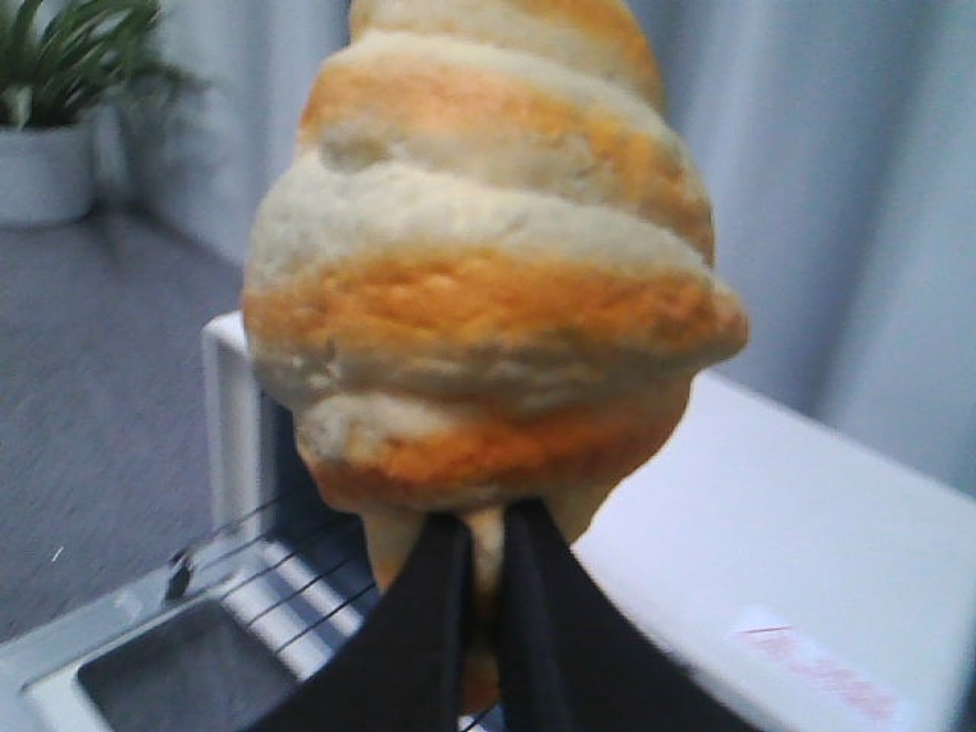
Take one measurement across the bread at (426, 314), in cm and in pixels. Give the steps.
Real span ≈ 7.6 cm
Edge pixels: (261, 379), (708, 204)
Apparent span = sqrt((708 - 261)^2 + (379 - 204)^2) = 480 px
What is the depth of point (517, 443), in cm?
10.3
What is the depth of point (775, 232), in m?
0.503
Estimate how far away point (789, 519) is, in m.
0.335
